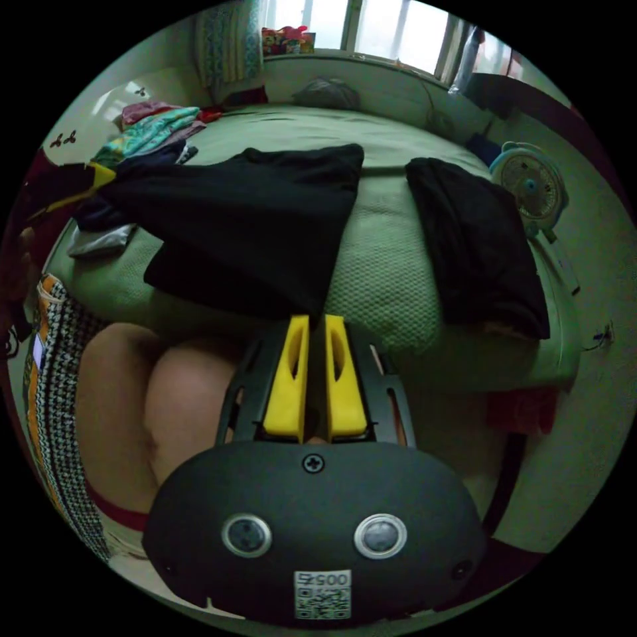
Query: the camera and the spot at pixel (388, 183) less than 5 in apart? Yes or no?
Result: No.
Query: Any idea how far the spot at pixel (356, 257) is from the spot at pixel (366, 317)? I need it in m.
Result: 0.085 m.
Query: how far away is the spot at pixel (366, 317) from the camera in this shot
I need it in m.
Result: 0.222 m.
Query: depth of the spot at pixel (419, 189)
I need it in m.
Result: 0.255 m.
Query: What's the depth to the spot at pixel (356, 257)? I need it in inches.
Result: 9.4 in.
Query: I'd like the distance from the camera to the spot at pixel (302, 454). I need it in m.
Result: 0.047 m.
